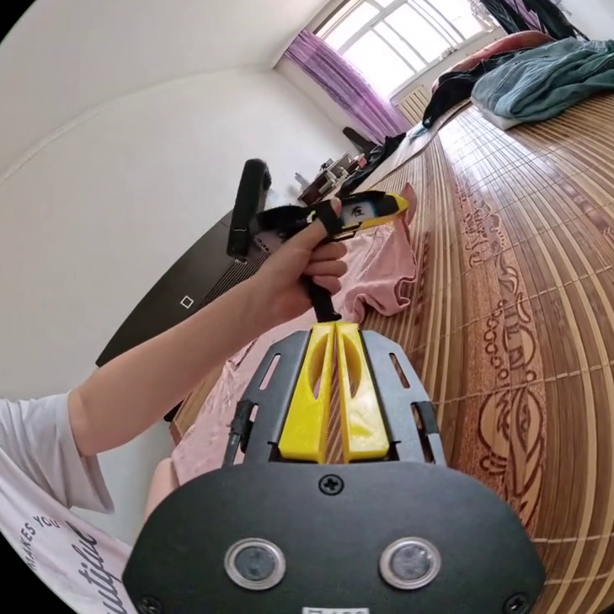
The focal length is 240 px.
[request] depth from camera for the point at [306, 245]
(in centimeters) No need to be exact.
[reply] 23 cm.
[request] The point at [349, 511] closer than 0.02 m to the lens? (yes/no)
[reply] No.
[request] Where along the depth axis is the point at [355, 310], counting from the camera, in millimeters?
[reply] 353 mm.
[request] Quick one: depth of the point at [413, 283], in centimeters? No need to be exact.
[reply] 30 cm.
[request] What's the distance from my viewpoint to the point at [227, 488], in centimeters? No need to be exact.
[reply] 4 cm.
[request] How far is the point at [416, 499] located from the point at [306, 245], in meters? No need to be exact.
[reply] 0.22 m.
